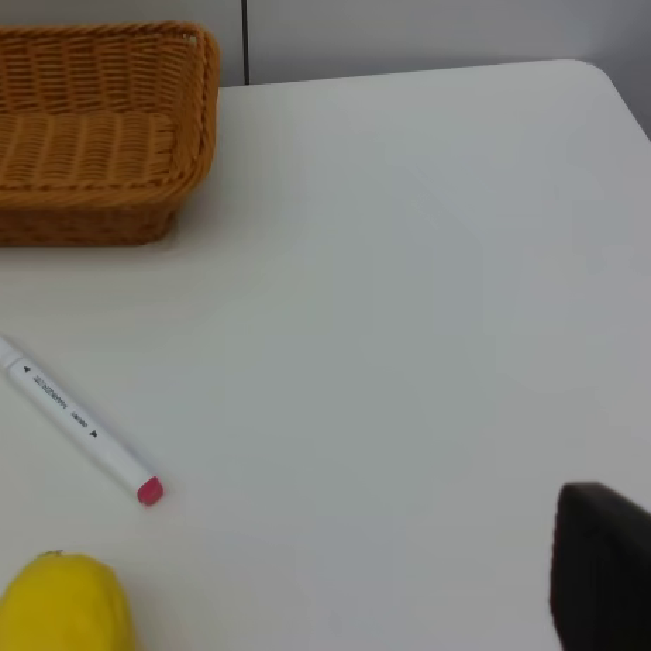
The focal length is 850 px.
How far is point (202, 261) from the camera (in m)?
0.53
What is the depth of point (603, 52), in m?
0.66
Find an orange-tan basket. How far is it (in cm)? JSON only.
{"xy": [7, 135], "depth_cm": 61.9}
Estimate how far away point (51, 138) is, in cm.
61.4
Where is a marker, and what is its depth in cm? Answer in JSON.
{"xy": [20, 368], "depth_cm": 45.7}
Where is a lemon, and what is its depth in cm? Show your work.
Position in the image: (64, 605)
Edges: (0, 601), (126, 601)
Apparent size = 126 − 0 = 126 px
Real size ≈ 5.0 cm
Distance from the camera = focal length × real size ÷ apparent size = 850 × 5.0 ÷ 126 = 33.7 cm
